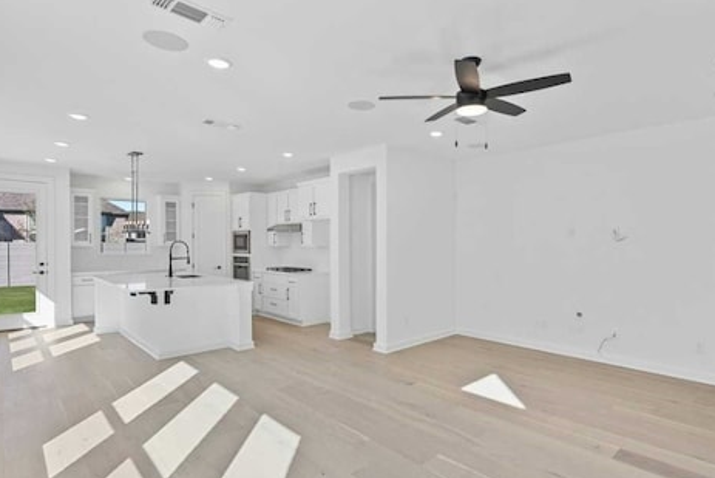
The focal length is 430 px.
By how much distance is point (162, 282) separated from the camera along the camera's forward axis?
6077 mm

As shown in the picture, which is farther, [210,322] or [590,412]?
[210,322]

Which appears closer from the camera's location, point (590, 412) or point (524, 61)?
point (524, 61)

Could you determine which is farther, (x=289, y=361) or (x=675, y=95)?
(x=289, y=361)

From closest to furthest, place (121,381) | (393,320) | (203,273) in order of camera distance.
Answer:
(121,381)
(393,320)
(203,273)

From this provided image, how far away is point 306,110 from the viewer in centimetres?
420

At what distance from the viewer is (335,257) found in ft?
20.0

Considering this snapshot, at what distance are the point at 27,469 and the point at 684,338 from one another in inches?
223

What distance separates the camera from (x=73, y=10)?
2514mm

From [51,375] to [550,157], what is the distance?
620 cm

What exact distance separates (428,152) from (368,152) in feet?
2.84

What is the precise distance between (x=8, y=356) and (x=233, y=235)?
4.29 meters

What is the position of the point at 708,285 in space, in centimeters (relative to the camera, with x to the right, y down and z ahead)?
(359, 47, 408)

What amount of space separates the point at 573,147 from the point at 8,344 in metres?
7.88

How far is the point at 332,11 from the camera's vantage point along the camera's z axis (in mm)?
2402

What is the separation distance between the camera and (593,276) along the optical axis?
16.3 ft

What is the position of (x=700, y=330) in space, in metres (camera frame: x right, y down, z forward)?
(3.54, 0.94, 4.11)

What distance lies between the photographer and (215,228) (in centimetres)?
920

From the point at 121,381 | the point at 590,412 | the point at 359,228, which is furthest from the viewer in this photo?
the point at 359,228

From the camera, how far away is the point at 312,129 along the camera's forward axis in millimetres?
4854

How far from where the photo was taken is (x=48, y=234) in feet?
24.4

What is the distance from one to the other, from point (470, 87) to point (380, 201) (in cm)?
289

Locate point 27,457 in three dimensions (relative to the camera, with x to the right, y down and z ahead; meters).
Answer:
(-2.13, 1.42, 3.02)
